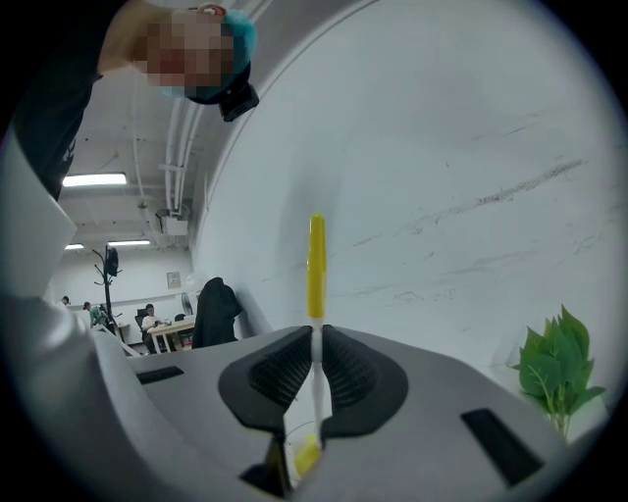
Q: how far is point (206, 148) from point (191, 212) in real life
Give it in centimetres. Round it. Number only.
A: 155
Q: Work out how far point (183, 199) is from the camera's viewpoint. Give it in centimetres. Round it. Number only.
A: 246
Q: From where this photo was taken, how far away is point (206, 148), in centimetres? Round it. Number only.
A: 176
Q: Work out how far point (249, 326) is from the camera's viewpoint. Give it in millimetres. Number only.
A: 809
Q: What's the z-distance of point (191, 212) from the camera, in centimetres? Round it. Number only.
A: 265
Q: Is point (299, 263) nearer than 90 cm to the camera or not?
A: Yes
